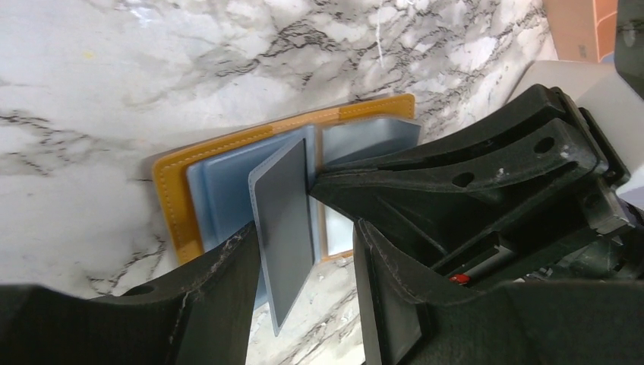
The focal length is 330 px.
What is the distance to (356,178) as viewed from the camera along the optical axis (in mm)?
173

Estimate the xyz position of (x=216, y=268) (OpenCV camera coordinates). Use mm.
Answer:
(-30, 22, 89)

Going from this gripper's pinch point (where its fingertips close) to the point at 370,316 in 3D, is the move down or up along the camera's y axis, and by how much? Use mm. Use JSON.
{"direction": "down", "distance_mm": 22}

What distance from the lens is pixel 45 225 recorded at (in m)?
0.11

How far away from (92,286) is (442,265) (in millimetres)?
160

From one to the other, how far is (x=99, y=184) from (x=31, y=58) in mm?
44

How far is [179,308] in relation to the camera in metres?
0.06

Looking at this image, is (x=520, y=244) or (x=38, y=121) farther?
(x=520, y=244)

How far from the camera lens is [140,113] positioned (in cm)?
12.2

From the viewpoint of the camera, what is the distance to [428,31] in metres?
0.22

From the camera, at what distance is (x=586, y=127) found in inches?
5.39

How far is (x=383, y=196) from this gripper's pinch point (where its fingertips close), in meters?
0.04

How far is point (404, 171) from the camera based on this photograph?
0.17 meters

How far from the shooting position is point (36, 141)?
10.5cm

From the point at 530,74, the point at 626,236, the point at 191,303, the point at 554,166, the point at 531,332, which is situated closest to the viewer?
the point at 531,332

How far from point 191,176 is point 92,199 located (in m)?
0.04

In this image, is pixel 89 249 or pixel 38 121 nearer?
pixel 38 121

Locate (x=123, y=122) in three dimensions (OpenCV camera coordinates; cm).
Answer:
(-7.4, -2.3, 11.9)

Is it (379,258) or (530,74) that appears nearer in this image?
(379,258)

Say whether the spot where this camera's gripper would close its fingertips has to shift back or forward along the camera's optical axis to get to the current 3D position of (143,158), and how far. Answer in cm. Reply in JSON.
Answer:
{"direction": "back", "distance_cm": 2.1}

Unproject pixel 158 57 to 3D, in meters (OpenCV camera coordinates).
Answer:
(-0.061, -0.047, 0.119)

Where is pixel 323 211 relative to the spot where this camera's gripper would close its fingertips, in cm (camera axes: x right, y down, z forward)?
(0.6, -0.3, 5.5)

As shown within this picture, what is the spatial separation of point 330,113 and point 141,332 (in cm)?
15.0

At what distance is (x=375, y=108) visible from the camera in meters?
0.20

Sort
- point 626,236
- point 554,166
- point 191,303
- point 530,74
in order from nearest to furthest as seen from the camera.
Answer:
point 191,303, point 554,166, point 626,236, point 530,74

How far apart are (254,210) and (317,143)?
0.06 m
